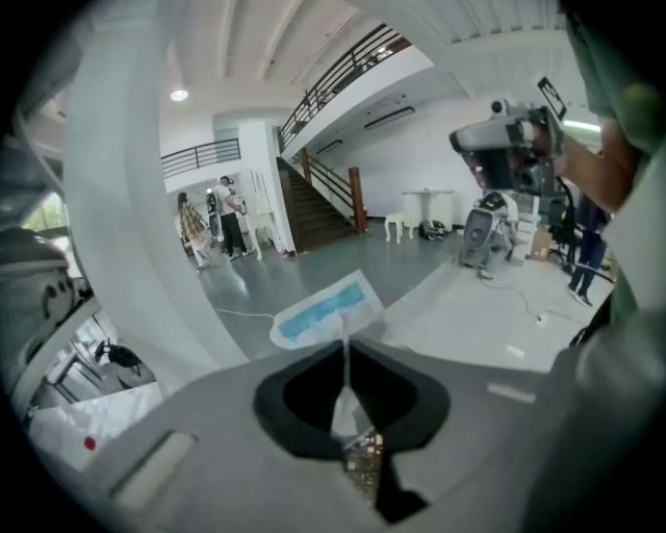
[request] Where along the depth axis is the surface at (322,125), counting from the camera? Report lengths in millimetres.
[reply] About 2933 millimetres.
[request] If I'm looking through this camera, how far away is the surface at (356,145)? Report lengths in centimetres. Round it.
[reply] About 393 centimetres.
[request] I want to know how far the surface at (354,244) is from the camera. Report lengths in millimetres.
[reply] About 2704 millimetres.
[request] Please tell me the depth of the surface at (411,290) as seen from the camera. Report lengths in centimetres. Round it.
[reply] About 132 centimetres.
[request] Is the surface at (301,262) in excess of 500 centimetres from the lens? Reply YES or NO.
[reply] NO.
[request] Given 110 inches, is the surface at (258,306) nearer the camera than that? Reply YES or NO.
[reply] YES.
